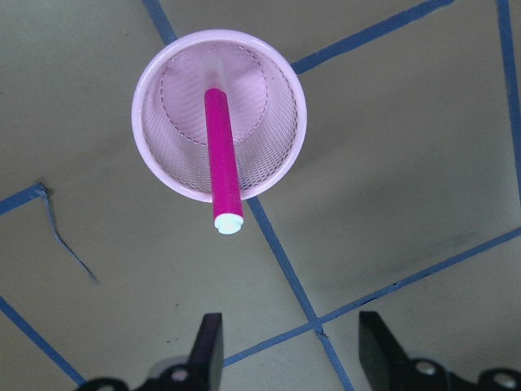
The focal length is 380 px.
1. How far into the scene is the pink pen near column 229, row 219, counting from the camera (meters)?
The camera is 0.181 meters from the pink pen near column 229, row 219.
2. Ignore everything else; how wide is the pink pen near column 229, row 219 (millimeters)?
Roughly 14 millimeters.
